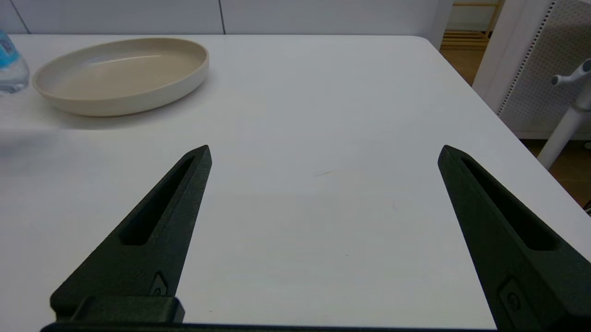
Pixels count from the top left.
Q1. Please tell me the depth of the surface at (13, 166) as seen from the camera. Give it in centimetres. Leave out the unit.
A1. 31.6

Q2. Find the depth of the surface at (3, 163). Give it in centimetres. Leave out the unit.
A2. 32.0

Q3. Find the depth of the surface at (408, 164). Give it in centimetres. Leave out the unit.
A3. 31.7

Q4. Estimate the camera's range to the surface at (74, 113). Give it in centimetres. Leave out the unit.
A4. 36.2

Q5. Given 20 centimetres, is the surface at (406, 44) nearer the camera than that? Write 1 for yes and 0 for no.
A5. 0

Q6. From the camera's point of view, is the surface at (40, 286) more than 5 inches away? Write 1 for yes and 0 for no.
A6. 1

